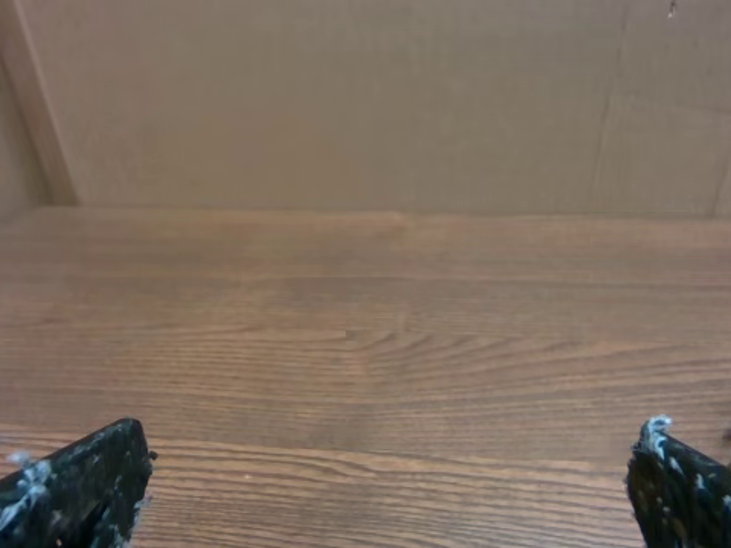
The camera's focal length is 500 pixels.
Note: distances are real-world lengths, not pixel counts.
Query: What's the spatial distance between pixel (6, 244) and pixel (265, 344)? Tell me briefly.
Result: That's roughly 40.4 centimetres.
Query: camera to pixel (559, 355) distance pls
Tell me briefly.
Result: Close to 36.9 centimetres.
Query: Please report the distance between the lens and pixel (600, 318). Tell me briefly.
Result: It's about 40.4 centimetres away.
Query: Give me the range from the camera to pixel (0, 293). Tell me briefly.
Result: Roughly 50.2 centimetres from the viewpoint.
Query: distance camera pixel (265, 344)
Tell me briefly.
Result: Maybe 40.4 centimetres.
